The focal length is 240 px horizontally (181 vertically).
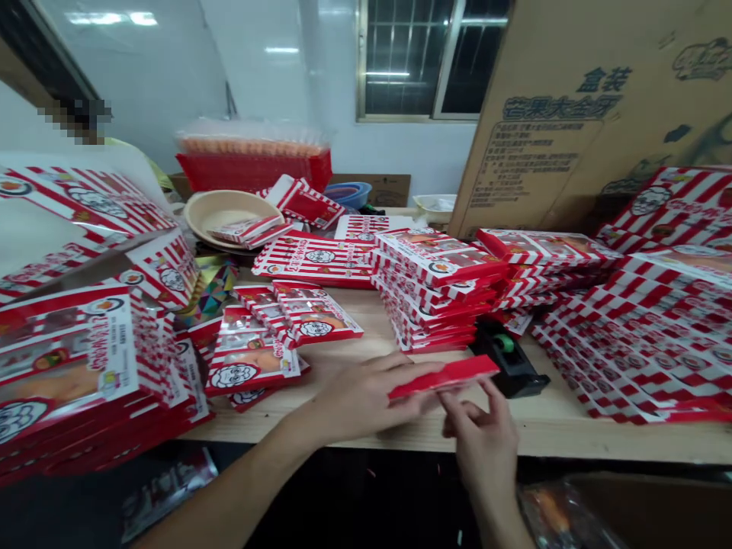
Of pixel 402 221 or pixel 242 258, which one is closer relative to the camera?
pixel 242 258

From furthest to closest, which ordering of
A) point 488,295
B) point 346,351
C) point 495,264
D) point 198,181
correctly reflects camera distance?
point 198,181 → point 346,351 → point 488,295 → point 495,264

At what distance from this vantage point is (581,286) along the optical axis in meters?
0.45

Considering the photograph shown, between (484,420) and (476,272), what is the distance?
23.2 cm

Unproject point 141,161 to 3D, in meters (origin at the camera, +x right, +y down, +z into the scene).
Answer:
(-1.056, -0.707, 1.098)

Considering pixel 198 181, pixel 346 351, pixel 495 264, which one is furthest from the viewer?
pixel 198 181

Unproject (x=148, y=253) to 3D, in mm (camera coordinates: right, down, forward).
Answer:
(-378, -47, 408)

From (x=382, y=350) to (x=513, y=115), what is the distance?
0.56 metres

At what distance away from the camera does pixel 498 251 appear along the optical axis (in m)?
0.40

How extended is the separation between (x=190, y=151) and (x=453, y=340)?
100.9cm

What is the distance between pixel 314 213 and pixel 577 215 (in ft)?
2.32

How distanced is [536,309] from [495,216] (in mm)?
281

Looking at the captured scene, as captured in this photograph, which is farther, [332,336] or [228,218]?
[228,218]

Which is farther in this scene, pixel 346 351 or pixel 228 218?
pixel 228 218

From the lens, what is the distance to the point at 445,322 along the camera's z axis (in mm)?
406

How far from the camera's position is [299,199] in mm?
764

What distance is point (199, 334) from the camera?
0.48 metres

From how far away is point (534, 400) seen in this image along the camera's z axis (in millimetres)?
396

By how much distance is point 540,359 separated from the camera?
0.48 m

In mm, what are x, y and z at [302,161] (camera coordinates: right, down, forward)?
(-200, -472, 748)

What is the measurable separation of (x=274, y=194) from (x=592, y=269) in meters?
0.83

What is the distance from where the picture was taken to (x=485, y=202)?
47.7 cm

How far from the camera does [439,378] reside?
0.787 ft
